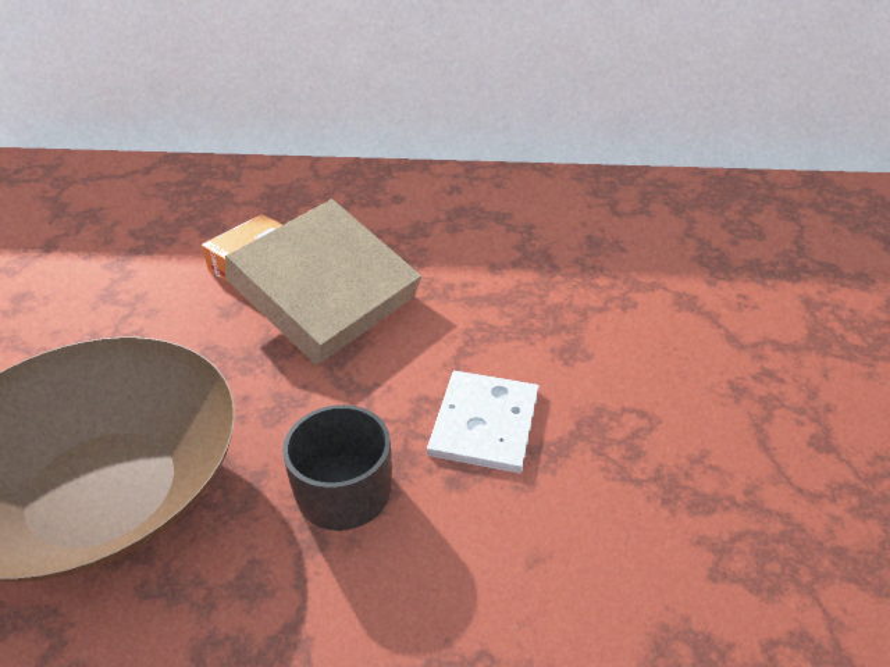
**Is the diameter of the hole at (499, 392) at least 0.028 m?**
No

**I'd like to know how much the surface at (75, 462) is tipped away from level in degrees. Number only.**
0

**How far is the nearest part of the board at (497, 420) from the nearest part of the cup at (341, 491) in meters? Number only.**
0.035

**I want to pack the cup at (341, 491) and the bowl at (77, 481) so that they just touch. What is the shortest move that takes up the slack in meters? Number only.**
0.037

